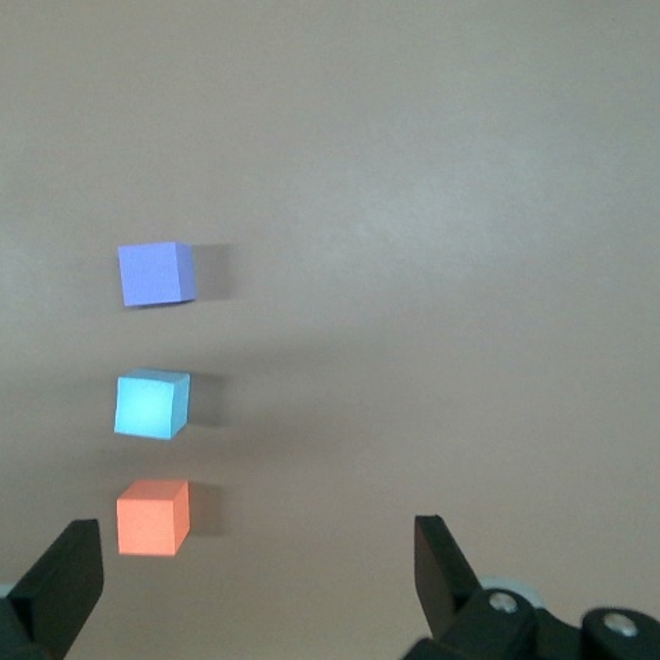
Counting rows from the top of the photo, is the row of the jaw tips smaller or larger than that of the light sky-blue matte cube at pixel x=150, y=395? larger
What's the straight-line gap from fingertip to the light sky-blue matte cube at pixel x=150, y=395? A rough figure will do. 16 in
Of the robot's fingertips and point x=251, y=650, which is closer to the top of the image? the robot's fingertips
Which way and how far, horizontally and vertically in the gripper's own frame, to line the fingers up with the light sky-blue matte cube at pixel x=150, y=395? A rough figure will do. left by 5 in; down by 2 in
